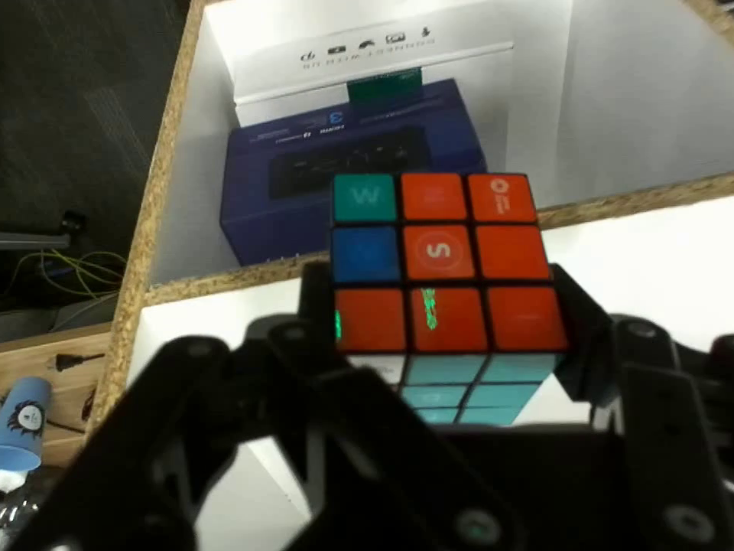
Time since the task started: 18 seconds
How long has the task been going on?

The task has been going on for 18 seconds.

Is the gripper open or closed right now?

Closed around an object

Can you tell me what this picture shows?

A black gripper holds a puzzle cube with red, teal and blue squares above a white surface, with a dark blue box in a white compartment behind it.

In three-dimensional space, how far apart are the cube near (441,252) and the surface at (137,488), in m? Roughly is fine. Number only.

0.10

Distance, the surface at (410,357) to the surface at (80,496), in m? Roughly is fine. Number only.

0.08

